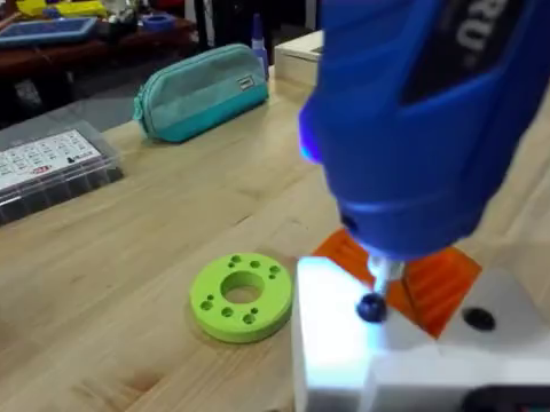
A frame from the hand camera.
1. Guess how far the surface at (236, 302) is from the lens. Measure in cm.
Estimated at 36.8 cm.
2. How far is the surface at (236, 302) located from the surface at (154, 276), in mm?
Roughly 91 mm in a straight line.
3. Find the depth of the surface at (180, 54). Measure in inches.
Around 117.8 in.
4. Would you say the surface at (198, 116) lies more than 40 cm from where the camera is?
yes
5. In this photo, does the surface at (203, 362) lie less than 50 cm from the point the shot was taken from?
yes
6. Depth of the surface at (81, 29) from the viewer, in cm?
Looks like 137.6 cm.
